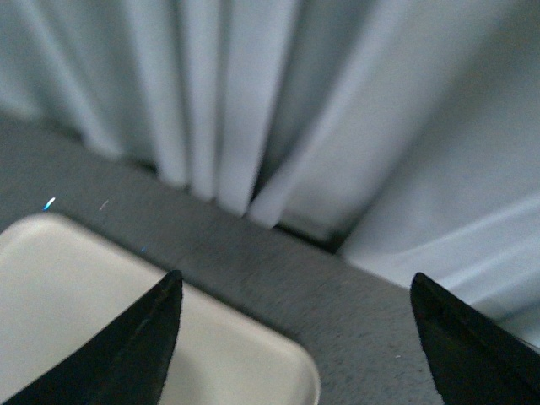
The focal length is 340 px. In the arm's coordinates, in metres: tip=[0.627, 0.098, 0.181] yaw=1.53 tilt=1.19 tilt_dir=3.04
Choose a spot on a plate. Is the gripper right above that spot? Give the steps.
Plate: at (253, 364)
Spot straight below the gripper: (237, 392)
Offset right in the picture ≈ 0.011 m
Offset up in the picture ≈ 0.020 m
Picture right, in the arm's axes = (cos(yaw), sin(yaw)) = (cos(1.53), sin(1.53)) = (0.041, 0.999)
Picture up, in the arm's axes = (-sin(yaw), cos(yaw)) = (-0.999, 0.041)
Move = offset right × picture right + offset up × picture up = 0.011 × (0.041, 0.999) + 0.020 × (-0.999, 0.041) = (-0.020, 0.012) m
Target = tip + move = (0.627, 0.098) + (-0.020, 0.012) = (0.607, 0.110) m
Distance to move = √((-0.020)² + 0.012²) = 0.023 m
Lined up (within 0.02 m)? 0.023 ≥ 0.02, so no
